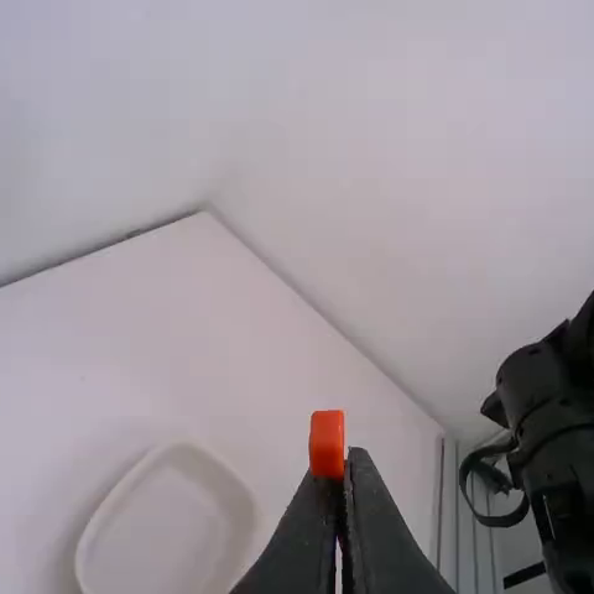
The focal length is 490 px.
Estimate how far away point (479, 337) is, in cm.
96.5
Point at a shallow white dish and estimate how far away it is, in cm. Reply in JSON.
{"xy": [170, 532], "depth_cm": 47.9}
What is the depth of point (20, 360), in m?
0.50
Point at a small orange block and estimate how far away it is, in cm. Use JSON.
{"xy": [326, 438], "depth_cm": 8.2}
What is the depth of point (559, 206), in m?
0.85
